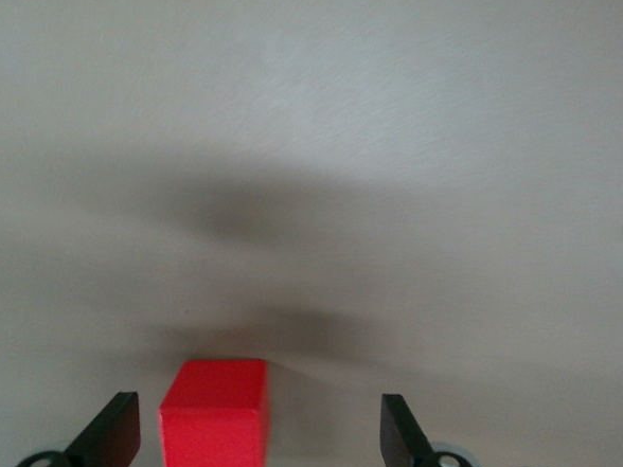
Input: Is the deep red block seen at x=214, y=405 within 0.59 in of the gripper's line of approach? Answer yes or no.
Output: no
